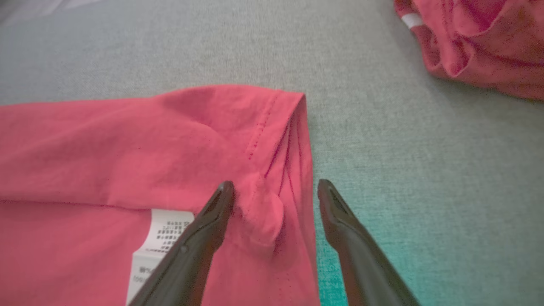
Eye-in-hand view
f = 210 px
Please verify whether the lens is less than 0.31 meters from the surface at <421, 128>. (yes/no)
Yes.
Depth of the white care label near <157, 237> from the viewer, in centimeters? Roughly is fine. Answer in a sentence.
The depth of the white care label near <157, 237> is 11 centimeters.
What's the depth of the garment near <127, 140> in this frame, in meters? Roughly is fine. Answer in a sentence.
The camera sees the garment near <127, 140> at a depth of 0.11 meters.
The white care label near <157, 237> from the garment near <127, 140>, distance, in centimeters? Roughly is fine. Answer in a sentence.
The distance of the white care label near <157, 237> from the garment near <127, 140> is about 6 centimeters.
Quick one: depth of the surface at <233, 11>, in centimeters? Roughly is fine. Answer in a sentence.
The surface at <233, 11> lies at roughly 19 centimeters from the camera.
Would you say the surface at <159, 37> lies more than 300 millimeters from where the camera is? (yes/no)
No.
